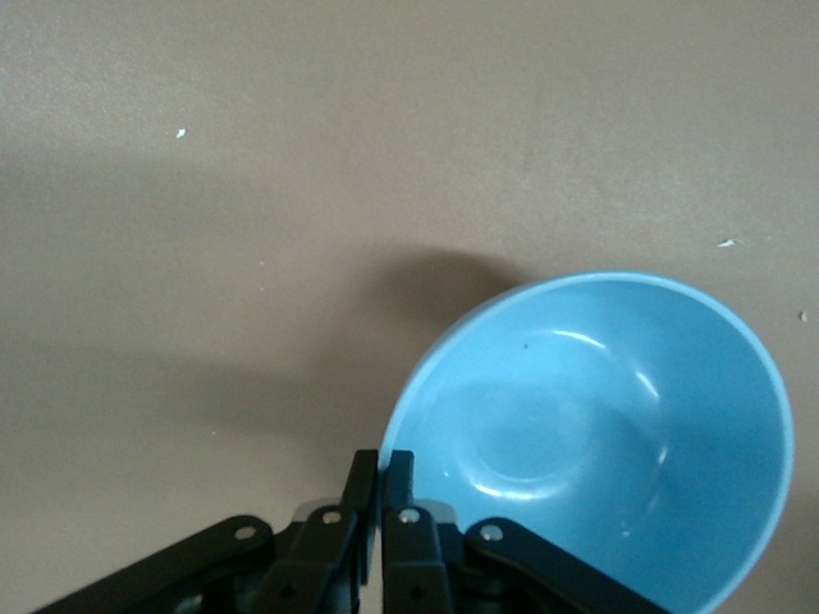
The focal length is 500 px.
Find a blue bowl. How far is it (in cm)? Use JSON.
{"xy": [604, 409], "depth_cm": 19.0}
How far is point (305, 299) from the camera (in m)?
0.21
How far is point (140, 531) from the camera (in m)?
0.22
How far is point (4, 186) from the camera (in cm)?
18.6
